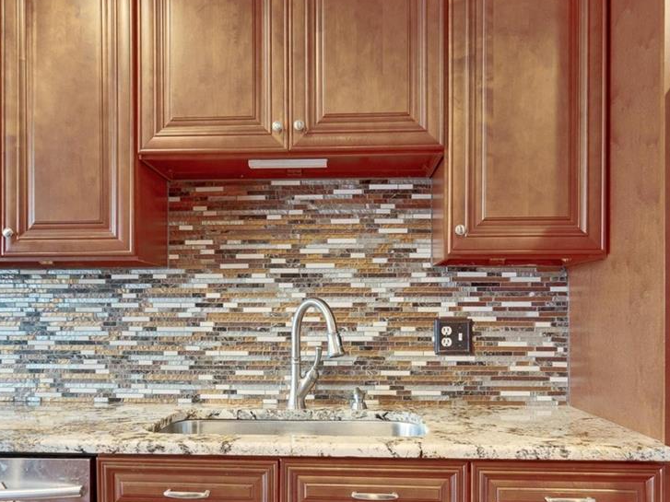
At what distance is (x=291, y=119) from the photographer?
73.5 inches

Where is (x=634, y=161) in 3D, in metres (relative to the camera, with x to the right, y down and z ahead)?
(0.78, -0.22, 1.68)

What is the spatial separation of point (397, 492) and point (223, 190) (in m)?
1.22

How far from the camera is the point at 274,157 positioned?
6.31 ft

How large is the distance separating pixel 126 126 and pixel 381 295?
0.99 m

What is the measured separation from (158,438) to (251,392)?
63cm

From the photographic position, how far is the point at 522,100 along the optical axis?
184cm

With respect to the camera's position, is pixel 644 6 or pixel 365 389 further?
pixel 365 389

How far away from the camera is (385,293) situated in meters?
2.15

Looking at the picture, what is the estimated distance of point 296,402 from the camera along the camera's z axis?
6.62 ft

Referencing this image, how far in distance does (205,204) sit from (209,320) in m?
0.41

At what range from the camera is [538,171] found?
1825 millimetres

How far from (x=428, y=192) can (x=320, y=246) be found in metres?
0.42

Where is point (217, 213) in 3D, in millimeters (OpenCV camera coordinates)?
(-421, -123, 2197)

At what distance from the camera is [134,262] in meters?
1.98

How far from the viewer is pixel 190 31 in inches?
74.9

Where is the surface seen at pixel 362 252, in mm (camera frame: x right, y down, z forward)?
(93, 18, 2163)

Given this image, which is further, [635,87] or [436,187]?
[436,187]

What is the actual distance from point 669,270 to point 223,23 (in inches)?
55.3

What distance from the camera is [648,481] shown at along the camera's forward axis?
4.72 feet
